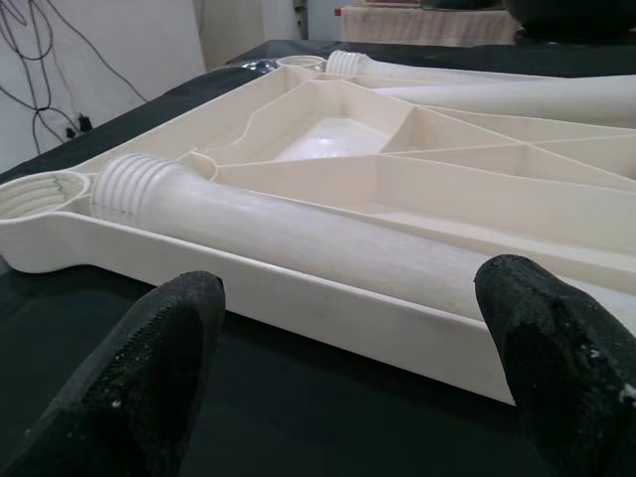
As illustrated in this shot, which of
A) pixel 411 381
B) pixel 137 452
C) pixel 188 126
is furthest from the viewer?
pixel 188 126

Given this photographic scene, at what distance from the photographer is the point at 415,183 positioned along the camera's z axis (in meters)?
0.228

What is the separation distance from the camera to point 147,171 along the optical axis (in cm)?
18.1

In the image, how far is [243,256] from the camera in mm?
163

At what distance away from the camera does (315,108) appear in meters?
0.381

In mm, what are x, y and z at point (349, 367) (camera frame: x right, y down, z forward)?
(11, 50, 157)

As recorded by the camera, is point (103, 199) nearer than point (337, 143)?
Yes

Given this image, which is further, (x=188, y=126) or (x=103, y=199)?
(x=188, y=126)

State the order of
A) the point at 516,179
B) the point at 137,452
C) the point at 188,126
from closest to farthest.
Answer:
the point at 137,452
the point at 516,179
the point at 188,126

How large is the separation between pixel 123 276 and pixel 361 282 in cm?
12.7

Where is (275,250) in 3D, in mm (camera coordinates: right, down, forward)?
(-17, 6, 155)

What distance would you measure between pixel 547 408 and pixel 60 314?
0.192 metres

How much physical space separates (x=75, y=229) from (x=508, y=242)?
212 millimetres

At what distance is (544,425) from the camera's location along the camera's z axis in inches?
2.80

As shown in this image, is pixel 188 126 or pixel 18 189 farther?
pixel 188 126

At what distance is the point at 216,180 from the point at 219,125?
4.45 inches

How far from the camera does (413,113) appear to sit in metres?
0.290

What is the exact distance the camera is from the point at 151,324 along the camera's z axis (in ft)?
0.230

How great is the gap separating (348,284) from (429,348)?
3.5 cm

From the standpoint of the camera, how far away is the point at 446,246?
0.147 meters

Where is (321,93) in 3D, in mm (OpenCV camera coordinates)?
(0, -132, 374)

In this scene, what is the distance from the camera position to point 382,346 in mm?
146
